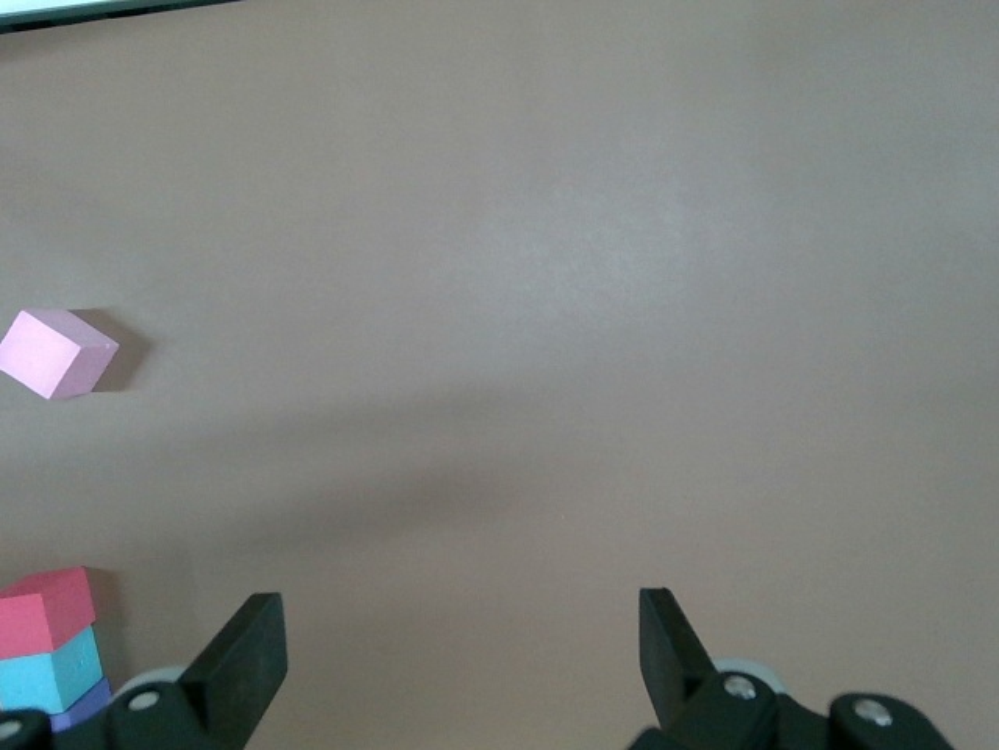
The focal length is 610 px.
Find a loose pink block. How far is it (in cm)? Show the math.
Pixel: (55, 353)
Edges: (31, 390), (78, 316)
Span in pixels = √((78 - 31)² + (390 - 316)²) = 88 px
True span ≈ 8.2 cm
Depth = focal length × true span / span in pixels = 610 × 8.2 / 88 = 56.8 cm
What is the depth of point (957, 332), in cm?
60.5
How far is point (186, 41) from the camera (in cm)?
57.9
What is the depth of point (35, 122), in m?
0.586
